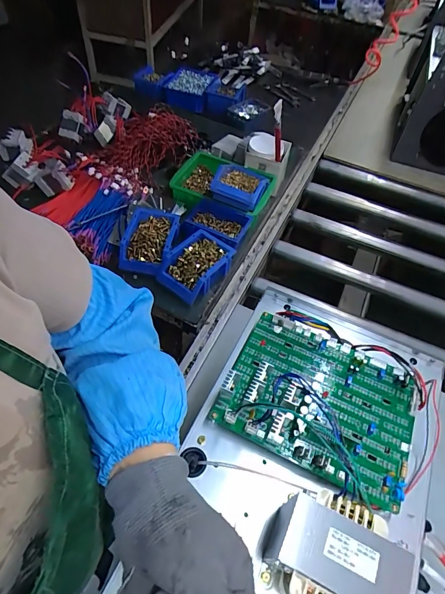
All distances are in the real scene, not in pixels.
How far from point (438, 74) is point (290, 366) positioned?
1.008 metres

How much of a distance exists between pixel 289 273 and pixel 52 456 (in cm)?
85.4

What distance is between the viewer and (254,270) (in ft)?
2.951

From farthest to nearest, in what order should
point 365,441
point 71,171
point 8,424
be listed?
point 71,171, point 365,441, point 8,424

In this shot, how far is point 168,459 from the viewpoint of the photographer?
261 mm

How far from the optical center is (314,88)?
133.2cm

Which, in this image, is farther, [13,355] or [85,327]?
[85,327]

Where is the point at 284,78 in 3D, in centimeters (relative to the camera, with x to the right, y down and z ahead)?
(23.2, -81.8, 135.6)

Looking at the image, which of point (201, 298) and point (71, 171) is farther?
point (71, 171)

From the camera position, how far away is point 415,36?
1.607 meters

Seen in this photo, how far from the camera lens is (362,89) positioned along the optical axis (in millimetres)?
1339

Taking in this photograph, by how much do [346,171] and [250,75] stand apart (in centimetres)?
53.6

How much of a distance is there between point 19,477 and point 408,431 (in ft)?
1.258

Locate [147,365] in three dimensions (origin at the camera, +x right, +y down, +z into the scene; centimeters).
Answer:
(-6.2, 5.7, 30.0)

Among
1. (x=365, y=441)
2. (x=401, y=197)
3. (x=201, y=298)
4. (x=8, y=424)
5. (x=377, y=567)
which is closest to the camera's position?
(x=8, y=424)

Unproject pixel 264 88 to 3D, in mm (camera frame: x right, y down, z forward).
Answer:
(161, -791, 1374)

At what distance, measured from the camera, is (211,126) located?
3.771 feet

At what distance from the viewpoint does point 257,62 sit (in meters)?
1.350

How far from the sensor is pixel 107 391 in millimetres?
283

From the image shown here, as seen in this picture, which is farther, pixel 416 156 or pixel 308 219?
pixel 416 156

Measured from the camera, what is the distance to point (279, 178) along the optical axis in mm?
983

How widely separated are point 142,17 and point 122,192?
1754 mm

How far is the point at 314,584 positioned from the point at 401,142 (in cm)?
124.9
